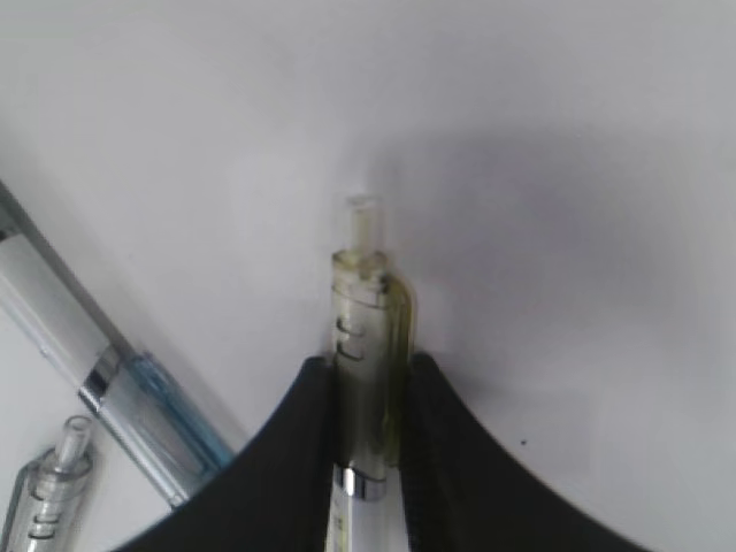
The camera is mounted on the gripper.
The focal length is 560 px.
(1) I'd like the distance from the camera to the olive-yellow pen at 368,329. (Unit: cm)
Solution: Around 10.9 cm
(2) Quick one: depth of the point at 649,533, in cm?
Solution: Around 12.8 cm
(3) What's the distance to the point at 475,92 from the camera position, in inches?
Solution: Around 4.1 in
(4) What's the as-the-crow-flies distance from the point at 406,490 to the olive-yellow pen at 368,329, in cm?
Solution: Around 3.1 cm
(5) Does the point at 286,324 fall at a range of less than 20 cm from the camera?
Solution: Yes
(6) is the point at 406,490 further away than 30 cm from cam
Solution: No
